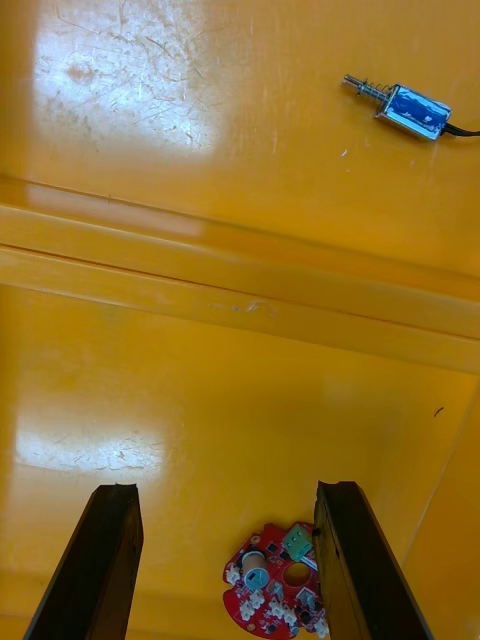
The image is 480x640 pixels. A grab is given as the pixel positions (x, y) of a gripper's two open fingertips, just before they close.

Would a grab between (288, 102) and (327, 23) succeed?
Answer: No

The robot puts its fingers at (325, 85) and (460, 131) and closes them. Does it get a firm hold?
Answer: Yes

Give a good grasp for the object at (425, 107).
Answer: [[375, 145], [413, 68]]

